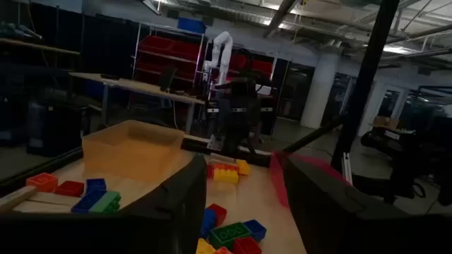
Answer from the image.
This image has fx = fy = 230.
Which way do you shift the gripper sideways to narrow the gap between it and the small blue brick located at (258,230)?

right

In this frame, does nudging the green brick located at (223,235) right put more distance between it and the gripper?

no

